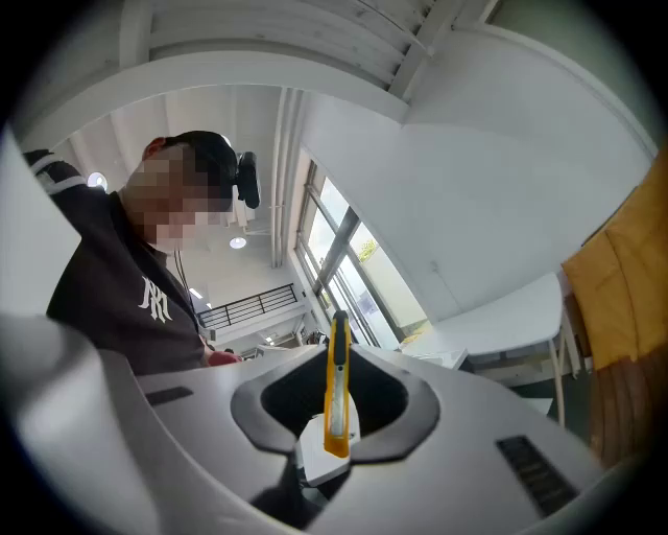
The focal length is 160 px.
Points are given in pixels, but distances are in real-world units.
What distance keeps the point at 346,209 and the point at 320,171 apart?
4.364 feet

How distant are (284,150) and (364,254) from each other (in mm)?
2987

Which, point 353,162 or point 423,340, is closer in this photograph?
point 423,340

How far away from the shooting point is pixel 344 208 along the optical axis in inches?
117.91

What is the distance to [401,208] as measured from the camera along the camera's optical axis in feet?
4.933

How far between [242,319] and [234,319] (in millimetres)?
313

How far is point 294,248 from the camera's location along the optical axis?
5.954 m

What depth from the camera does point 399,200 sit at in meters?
1.490

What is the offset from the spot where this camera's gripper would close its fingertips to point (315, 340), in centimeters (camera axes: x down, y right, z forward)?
(206.4, -57.3, 416.3)

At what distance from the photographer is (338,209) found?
10.440ft

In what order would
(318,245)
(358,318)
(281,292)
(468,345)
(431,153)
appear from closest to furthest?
(468,345), (431,153), (358,318), (318,245), (281,292)

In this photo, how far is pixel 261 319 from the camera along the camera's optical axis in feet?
16.915

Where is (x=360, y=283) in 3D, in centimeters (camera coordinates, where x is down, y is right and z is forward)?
(32.9, 48.0, 300.2)

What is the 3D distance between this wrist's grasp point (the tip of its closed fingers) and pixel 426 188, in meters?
1.564

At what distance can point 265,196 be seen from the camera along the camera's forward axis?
4523mm

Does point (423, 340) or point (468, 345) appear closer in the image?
point (468, 345)

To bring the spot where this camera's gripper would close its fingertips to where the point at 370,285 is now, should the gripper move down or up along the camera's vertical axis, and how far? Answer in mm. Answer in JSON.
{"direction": "down", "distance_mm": 281}

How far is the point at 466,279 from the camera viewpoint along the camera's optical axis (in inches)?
43.82

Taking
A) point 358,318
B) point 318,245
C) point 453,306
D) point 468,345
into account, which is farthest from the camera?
point 318,245

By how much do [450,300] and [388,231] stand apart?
976 mm

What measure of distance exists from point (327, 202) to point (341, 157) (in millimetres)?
1522

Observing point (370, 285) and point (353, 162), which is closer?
point (353, 162)

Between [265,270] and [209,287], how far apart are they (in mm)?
2440

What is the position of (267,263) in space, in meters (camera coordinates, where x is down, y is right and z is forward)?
(-0.128, -3.018, 6.632)

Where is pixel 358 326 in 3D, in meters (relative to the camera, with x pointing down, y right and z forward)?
(1.329, 0.504, 3.343)

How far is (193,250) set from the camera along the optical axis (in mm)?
5127

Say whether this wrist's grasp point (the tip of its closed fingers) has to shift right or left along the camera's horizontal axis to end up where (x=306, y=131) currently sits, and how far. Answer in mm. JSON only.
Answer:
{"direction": "left", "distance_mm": 597}
